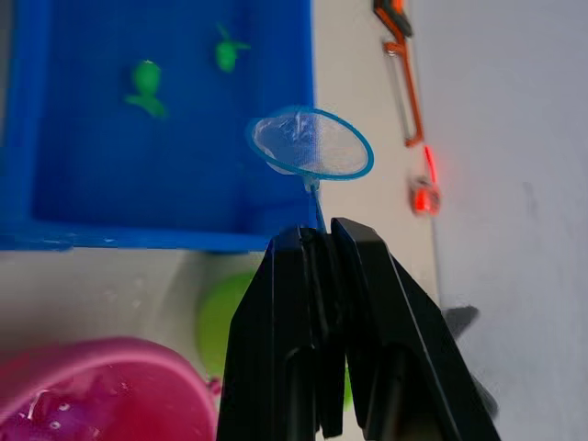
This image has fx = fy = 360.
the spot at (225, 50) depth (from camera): 277mm
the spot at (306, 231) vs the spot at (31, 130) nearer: the spot at (306, 231)
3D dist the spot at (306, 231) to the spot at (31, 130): 123mm
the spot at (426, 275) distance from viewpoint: 590mm
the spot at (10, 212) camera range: 130mm
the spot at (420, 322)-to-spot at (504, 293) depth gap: 494mm
